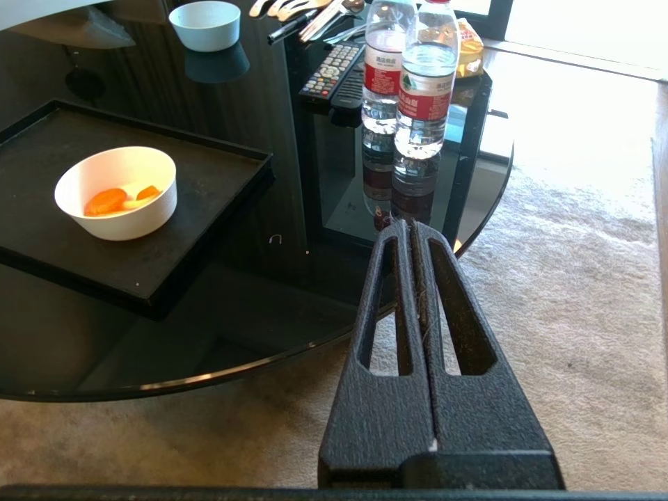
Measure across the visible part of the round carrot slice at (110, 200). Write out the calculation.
Real size ≈ 4.7 cm
Edge pixels: (85, 207), (126, 196)
Size in the image = sqrt((126 - 85)^2 + (207 - 196)^2) = 42 px
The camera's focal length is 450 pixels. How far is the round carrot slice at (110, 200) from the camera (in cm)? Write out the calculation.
Distance from the camera = focal length * real size / size in the image = 450 * 4.7 / 42 = 50.4 cm
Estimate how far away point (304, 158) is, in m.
0.597
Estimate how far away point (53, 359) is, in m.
0.395
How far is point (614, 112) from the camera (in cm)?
148.6
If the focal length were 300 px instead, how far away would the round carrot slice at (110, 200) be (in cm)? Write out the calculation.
Distance from the camera = focal length * real size / size in the image = 300 * 4.7 / 42 = 33.6 cm
